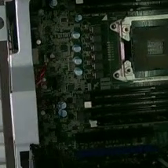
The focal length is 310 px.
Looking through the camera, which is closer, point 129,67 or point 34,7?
point 34,7

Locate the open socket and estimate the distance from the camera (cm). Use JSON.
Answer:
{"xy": [153, 46], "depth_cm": 37.3}

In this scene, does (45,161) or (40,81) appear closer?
(45,161)

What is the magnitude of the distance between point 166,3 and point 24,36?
0.217 meters

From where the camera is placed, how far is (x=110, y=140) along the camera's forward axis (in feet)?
1.240

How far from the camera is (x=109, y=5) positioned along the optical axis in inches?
14.10

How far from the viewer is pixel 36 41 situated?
1.122 ft

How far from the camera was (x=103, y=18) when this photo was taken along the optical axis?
360 millimetres

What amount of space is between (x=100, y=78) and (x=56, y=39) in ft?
0.224

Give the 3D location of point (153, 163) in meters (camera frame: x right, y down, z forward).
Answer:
(0.068, 0.080, 0.340)

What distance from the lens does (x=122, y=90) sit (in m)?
0.371

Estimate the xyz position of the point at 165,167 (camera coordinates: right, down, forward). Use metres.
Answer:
(0.078, 0.081, 0.332)

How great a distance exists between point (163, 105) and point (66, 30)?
0.465 feet

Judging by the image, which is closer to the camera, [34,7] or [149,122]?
[34,7]

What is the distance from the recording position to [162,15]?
0.372m

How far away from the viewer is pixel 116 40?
1.198ft

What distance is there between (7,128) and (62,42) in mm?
117

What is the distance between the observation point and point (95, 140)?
37.3 centimetres
